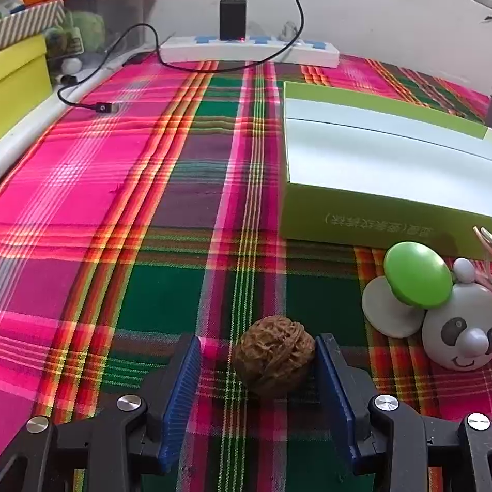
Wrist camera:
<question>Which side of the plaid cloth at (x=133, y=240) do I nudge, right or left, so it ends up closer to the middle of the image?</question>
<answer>left</answer>
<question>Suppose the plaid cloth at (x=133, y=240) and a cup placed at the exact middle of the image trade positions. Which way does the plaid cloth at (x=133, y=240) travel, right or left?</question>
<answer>right</answer>
